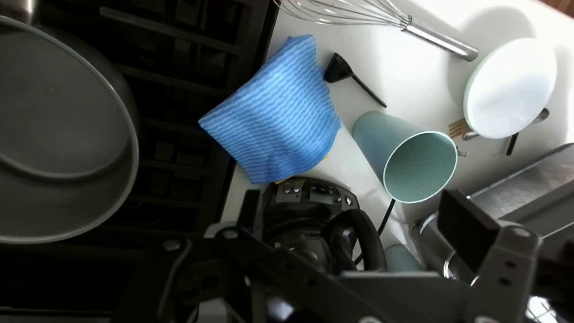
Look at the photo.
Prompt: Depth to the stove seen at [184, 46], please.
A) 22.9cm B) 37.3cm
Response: B)

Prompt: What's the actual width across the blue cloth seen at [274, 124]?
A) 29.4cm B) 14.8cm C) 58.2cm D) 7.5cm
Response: B)

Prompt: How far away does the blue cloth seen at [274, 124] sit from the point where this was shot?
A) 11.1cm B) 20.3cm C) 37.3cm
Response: C)

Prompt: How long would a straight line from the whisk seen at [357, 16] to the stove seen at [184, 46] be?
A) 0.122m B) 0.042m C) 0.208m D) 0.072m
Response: C)

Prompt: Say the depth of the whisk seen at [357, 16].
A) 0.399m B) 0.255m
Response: A)

